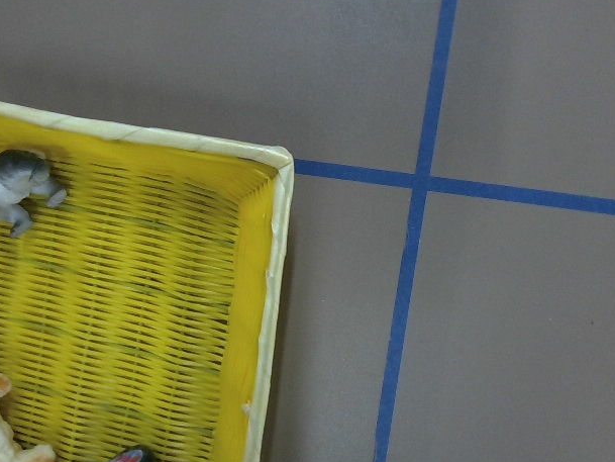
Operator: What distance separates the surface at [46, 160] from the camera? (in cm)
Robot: Depth: 32 cm.
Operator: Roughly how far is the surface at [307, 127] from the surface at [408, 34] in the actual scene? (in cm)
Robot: That's roughly 9 cm.
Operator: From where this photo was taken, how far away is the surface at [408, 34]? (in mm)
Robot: About 311 mm.
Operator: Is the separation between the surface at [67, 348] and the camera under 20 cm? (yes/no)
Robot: No
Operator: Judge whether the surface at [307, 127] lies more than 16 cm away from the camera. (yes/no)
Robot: Yes
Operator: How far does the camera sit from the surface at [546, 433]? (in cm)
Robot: Maybe 32 cm.
